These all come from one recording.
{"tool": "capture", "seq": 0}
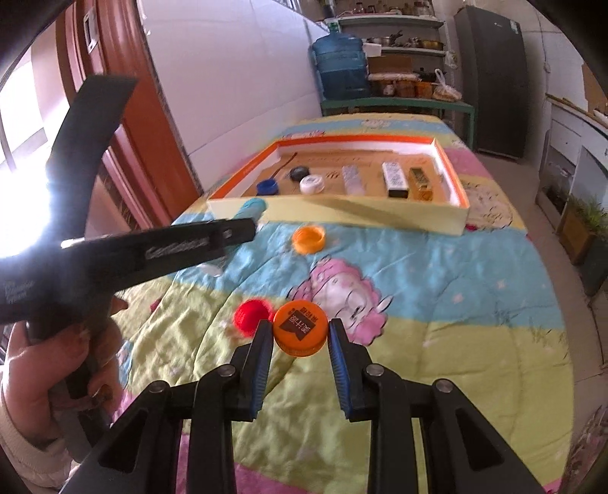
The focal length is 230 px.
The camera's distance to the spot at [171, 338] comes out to 7 in.
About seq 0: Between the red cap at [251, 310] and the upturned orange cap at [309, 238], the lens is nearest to the red cap.
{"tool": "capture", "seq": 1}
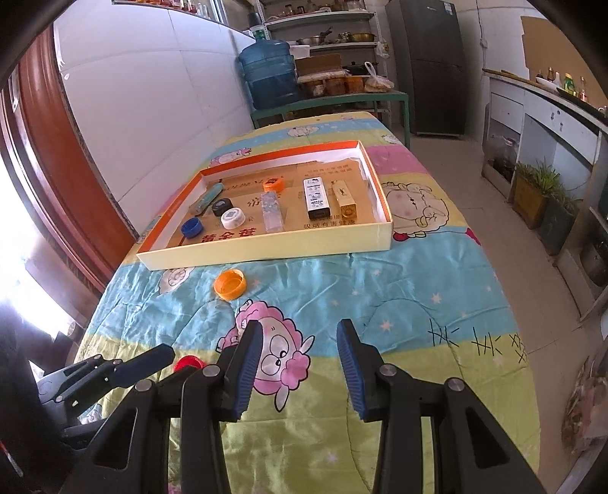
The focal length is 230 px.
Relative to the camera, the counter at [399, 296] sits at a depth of 7 in.
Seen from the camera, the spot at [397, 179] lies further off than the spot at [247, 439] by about 7 in.
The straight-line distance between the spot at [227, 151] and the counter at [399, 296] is 24 in.
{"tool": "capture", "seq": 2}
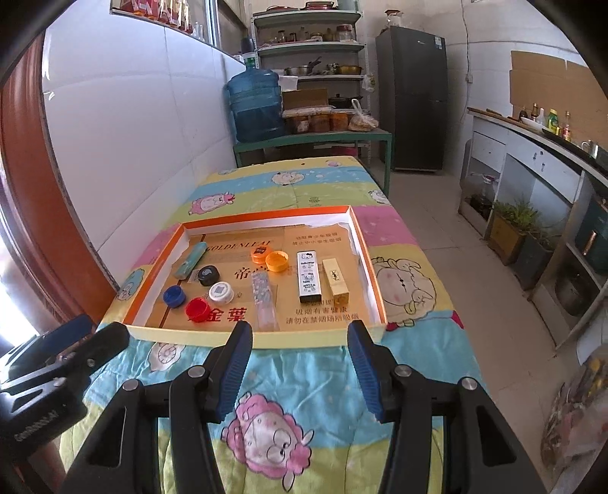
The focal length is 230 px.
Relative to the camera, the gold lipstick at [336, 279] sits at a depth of 10 in.
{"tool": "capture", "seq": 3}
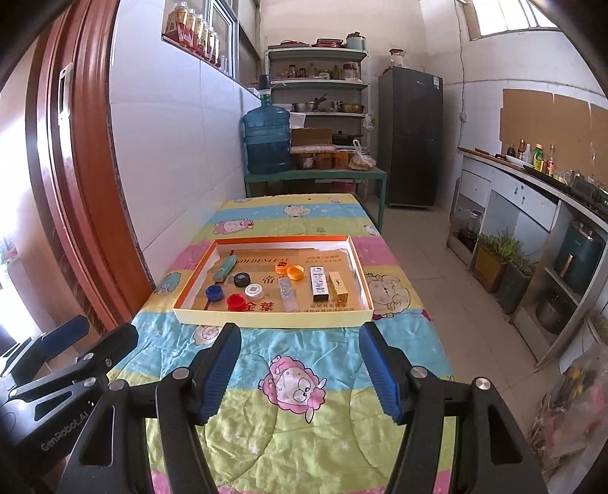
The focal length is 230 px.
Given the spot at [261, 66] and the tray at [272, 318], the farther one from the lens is the spot at [261, 66].
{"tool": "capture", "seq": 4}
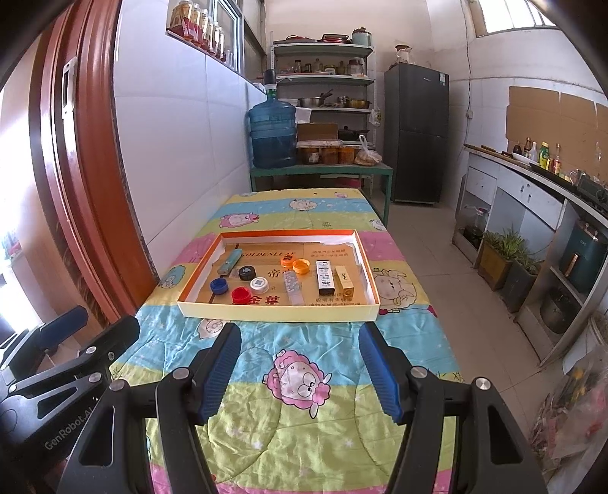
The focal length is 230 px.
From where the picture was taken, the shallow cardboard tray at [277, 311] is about 12 in away.
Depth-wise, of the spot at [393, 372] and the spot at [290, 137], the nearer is the spot at [393, 372].
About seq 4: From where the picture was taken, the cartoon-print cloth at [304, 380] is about 10 in away.
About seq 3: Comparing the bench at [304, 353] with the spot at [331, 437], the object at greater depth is the bench at [304, 353].
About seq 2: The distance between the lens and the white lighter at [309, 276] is 11 in.
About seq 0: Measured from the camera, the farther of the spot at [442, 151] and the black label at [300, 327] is the spot at [442, 151].
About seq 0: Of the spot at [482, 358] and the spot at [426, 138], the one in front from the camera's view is the spot at [482, 358].
